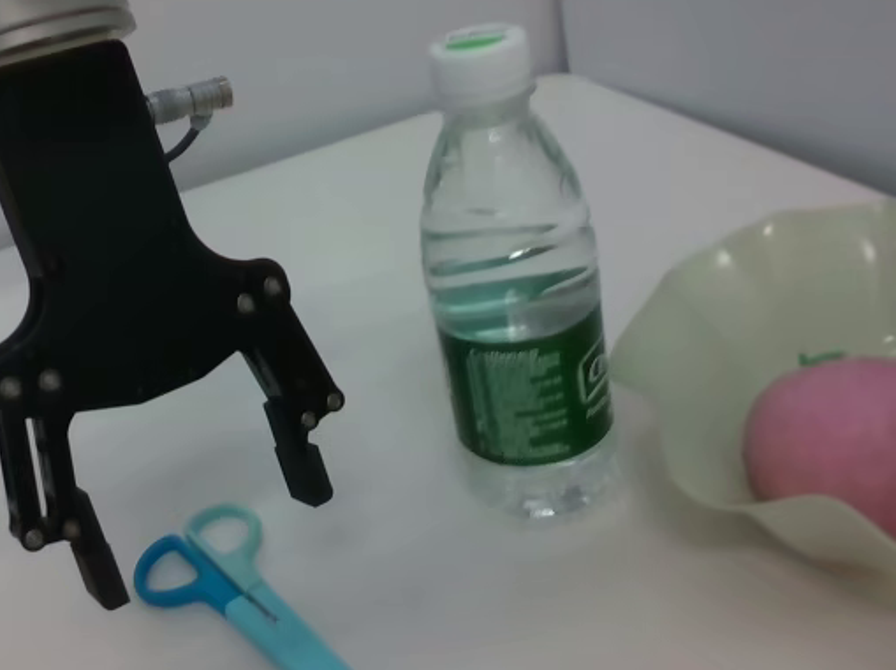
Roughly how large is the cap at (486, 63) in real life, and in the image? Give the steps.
Physical span ≈ 3.0 cm
Endpoints: (431, 73), (528, 56)
Apparent span = sqrt((528 - 431)^2 + (73 - 56)^2) = 98 px
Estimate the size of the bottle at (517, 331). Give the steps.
Physical span ≈ 17.7 cm
Endpoints: (483, 25), (538, 518)
Apparent span = sqrt((538 - 483)^2 + (518 - 25)^2) = 496 px
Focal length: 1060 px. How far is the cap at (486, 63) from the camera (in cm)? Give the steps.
Depth = focal length * physical span / apparent span = 1060 * 3.0 / 98 = 32.4 cm
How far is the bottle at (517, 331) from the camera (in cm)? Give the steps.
Depth = focal length * physical span / apparent span = 1060 * 17.7 / 496 = 37.8 cm
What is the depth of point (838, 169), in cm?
60.8
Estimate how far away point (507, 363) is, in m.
0.36
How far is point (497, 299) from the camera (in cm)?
35.2
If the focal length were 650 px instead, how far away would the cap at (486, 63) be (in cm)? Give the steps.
Depth = focal length * physical span / apparent span = 650 * 3.0 / 98 = 19.9 cm
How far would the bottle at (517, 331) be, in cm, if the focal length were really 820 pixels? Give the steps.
Depth = focal length * physical span / apparent span = 820 * 17.7 / 496 = 29.3 cm
